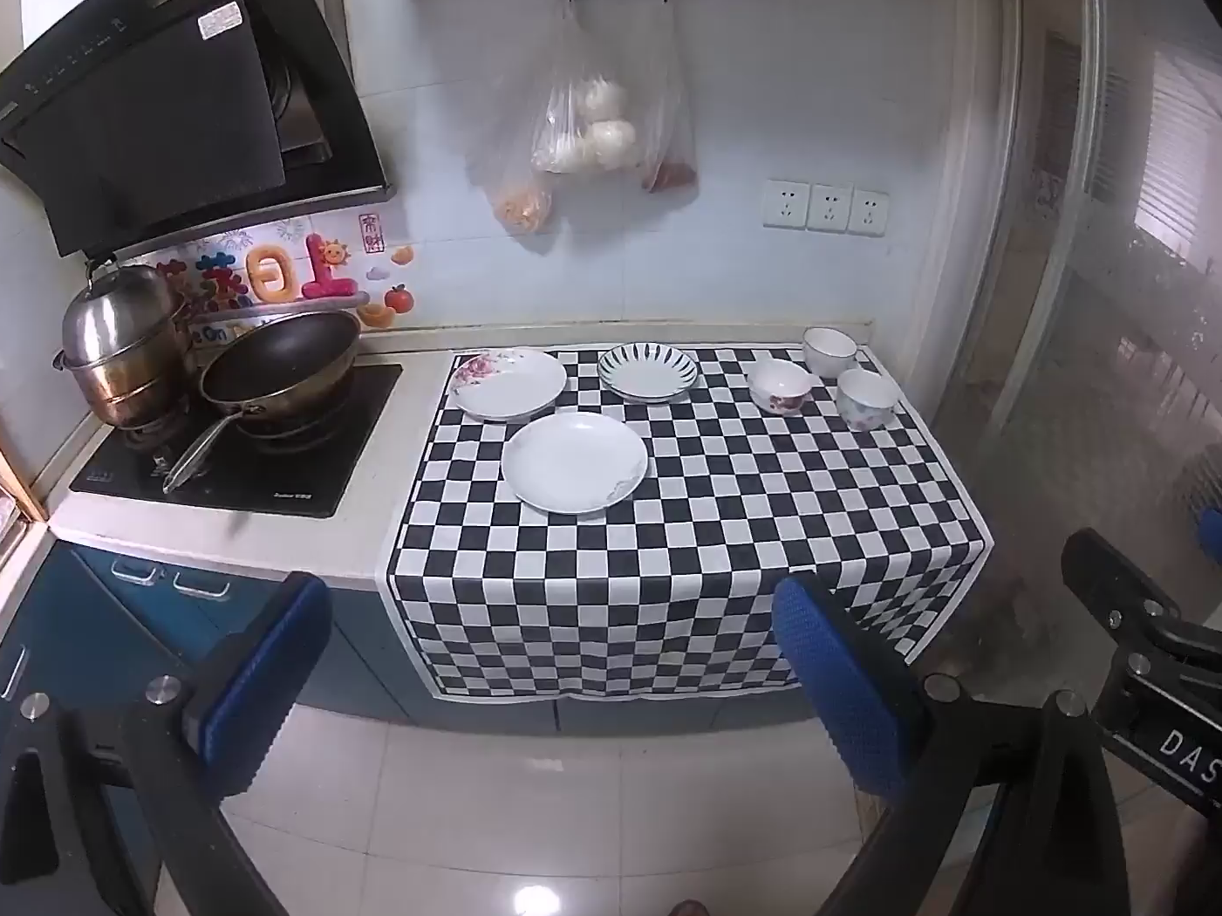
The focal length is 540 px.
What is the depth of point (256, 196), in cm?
76.0
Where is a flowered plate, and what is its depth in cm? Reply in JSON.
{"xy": [511, 386], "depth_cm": 91.3}
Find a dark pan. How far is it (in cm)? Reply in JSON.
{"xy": [281, 359], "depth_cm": 88.0}
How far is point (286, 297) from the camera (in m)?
0.989
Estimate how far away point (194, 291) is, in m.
0.980
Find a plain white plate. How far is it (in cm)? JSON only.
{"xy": [576, 463], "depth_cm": 75.0}
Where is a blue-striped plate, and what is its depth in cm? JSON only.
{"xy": [647, 369], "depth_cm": 91.9}
